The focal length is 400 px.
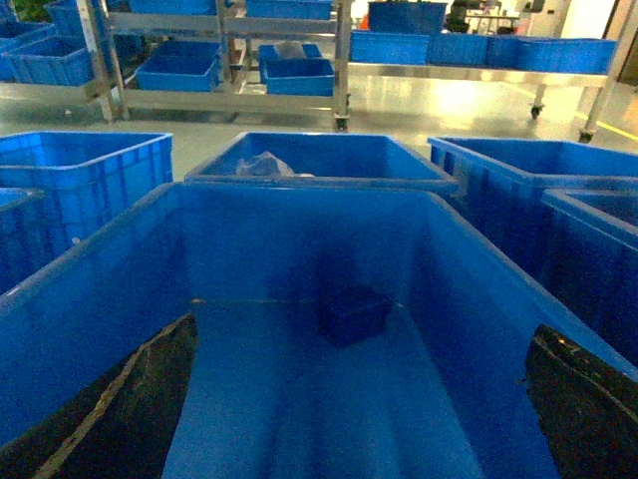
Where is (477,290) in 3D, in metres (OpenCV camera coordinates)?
(0.120, 0.036, 0.326)

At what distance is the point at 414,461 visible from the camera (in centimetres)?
32.1

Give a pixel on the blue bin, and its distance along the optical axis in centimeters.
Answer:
(91, 289), 28.7 centimeters

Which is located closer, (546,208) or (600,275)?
(600,275)

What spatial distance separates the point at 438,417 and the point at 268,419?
0.153m

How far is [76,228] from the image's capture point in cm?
56.9

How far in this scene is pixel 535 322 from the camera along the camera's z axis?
244 mm

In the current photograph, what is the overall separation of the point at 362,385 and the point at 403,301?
0.150 m

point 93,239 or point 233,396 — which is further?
point 233,396

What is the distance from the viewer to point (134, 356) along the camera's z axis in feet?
0.261

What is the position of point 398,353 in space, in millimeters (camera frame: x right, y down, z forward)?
(76, 117, 439)

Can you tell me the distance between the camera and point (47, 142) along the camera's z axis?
90.3 cm

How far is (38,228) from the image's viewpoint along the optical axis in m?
0.428

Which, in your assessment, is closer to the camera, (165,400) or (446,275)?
(165,400)

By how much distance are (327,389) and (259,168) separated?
17.43 inches

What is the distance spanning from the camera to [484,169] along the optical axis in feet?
2.123

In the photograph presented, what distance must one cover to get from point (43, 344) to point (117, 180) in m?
0.486

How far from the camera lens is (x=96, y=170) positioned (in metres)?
0.587
